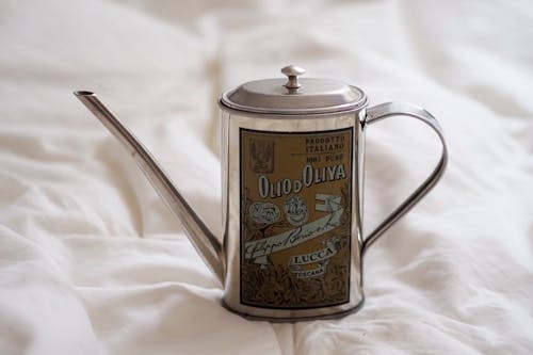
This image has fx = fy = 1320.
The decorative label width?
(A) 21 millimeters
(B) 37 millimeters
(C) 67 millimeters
(C)
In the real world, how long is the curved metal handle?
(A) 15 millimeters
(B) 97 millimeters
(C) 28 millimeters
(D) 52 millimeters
(B)
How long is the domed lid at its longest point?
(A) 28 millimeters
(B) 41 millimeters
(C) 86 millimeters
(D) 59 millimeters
(C)
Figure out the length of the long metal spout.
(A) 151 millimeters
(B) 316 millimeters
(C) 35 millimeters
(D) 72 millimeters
(A)
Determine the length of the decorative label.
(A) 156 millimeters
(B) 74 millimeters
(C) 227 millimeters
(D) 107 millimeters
(D)
